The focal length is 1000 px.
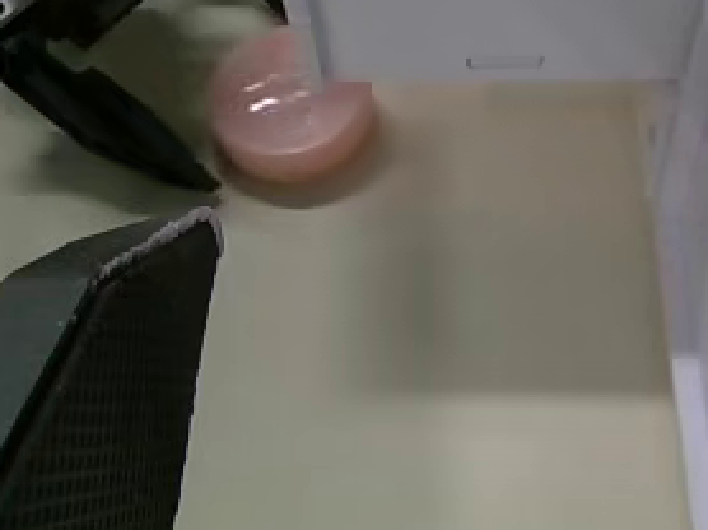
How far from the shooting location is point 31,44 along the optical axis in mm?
319

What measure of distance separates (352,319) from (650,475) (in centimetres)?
9.6

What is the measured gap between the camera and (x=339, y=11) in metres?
0.244

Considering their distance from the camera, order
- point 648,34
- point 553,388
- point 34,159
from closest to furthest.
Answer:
point 648,34
point 553,388
point 34,159

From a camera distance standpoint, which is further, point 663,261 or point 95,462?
point 663,261

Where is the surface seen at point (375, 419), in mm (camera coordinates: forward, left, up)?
(286, -7, -42)

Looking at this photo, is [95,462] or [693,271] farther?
[693,271]

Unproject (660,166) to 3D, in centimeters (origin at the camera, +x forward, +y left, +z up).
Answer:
(28.0, -8.9, 2.8)

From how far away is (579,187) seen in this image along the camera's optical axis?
31.7cm

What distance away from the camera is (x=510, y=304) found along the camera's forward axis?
0.299m

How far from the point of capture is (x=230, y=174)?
33.5 cm

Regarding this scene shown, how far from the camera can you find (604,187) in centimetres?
31.6

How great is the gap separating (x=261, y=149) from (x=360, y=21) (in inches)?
3.38

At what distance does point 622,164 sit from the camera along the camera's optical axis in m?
0.319

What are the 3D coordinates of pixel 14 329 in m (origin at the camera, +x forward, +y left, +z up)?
(0.074, 0.024, -0.004)

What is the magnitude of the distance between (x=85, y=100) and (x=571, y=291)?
0.538ft

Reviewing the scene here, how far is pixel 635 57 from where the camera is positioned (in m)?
0.245

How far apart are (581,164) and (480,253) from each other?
0.047 metres

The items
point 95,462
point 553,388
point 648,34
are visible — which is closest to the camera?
point 95,462

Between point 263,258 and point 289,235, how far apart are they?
11 millimetres

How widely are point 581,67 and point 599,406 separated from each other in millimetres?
96

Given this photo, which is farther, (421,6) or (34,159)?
(34,159)

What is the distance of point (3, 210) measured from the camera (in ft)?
1.113
